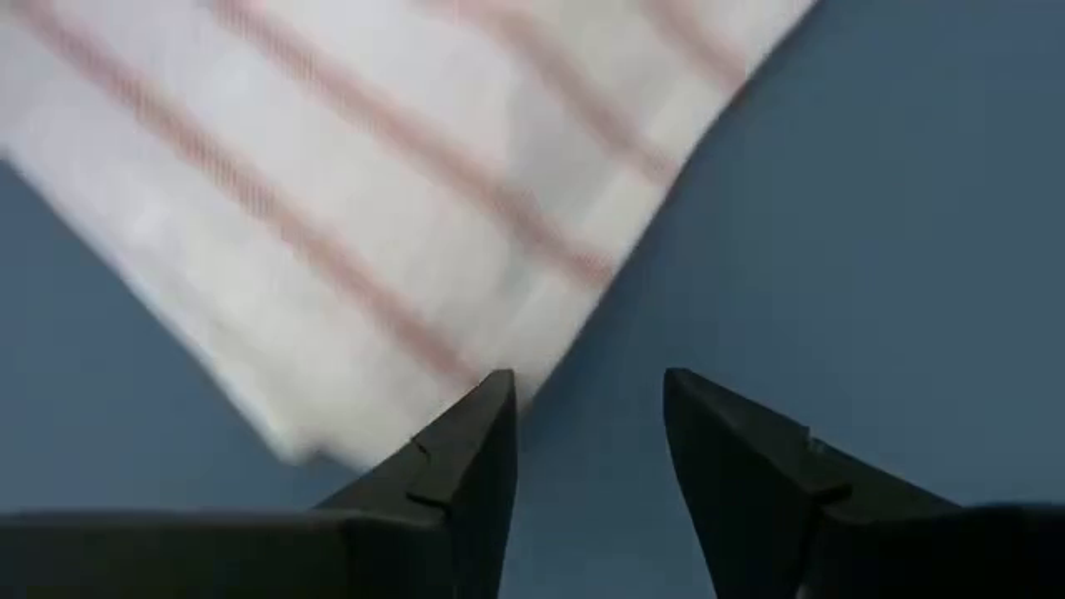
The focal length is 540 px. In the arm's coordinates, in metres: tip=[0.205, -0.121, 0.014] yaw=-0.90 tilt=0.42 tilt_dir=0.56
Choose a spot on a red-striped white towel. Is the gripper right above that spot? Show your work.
Red-striped white towel: at (360, 175)
Where the gripper would land: (573, 388)
Offset right in the picture ≈ -0.052 m
Offset up in the picture ≈ 0.052 m
Picture right, in the arm's axes = (cos(yaw), sin(yaw)) = (cos(-0.90), sin(-0.90)) = (0.622, -0.783)
Picture up, in the arm's axes = (-sin(yaw), cos(yaw)) = (0.783, 0.622)
Move = offset right × picture right + offset up × picture up = -0.052 × (0.622, -0.783) + 0.052 × (0.783, 0.622) = (0.008, 0.073) m
Target = tip + move = (0.205, -0.121) + (0.008, 0.073) = (0.213, -0.048) m
Distance to move = √(0.008² + 0.073²) = 0.073 m
Lined up (within 0.02 m)? 0.073 ≥ 0.02, so no
